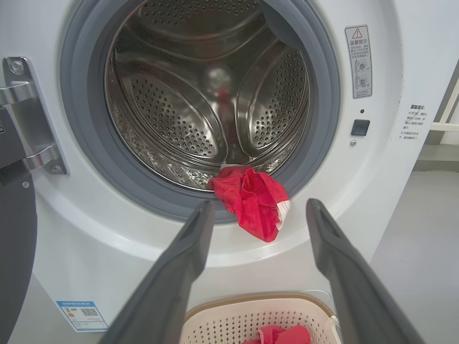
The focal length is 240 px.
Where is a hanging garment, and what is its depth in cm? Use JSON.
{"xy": [261, 205], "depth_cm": 33.3}
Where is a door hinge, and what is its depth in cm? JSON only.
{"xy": [28, 121], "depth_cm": 24.5}
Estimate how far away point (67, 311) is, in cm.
40.6
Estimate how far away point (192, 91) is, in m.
0.599
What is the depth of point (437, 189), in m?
1.055
